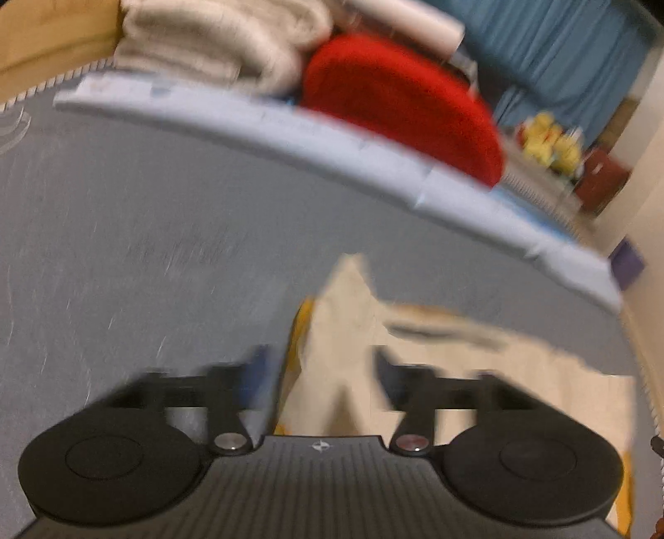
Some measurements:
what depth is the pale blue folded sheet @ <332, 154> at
56 centimetres.
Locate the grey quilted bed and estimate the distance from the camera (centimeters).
<125, 249>, 29 centimetres
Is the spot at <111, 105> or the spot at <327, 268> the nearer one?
The spot at <327, 268>.
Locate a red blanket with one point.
<399, 100>
